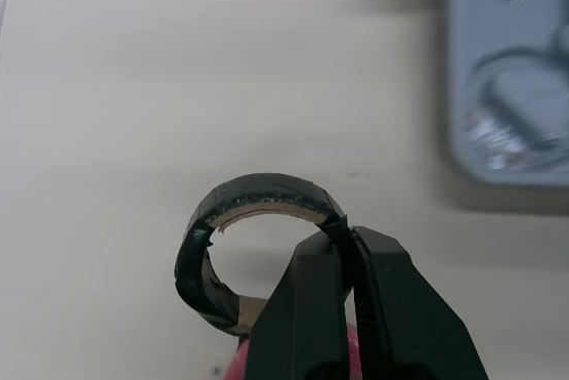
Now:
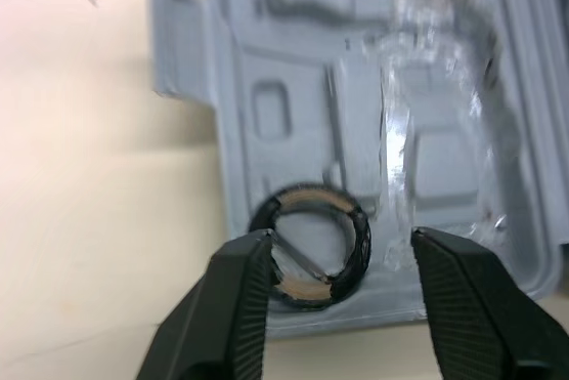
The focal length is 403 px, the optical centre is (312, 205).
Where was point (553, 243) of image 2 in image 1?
out of view
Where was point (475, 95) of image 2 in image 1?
out of view
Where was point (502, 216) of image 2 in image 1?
out of view
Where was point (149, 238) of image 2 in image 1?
[361, 93]
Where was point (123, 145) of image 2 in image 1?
[344, 7]
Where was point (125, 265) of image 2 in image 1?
[335, 117]
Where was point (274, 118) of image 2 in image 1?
out of view
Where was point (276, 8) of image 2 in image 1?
out of view
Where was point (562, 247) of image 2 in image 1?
out of view
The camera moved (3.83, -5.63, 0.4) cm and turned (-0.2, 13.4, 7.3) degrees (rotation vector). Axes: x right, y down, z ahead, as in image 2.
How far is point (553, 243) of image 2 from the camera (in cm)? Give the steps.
In image 1: out of view, so can't triangulate
Depth ~ 15.2 cm
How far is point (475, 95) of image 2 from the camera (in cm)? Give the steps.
In image 1: out of view, so can't triangulate
Depth ~ 15.9 cm
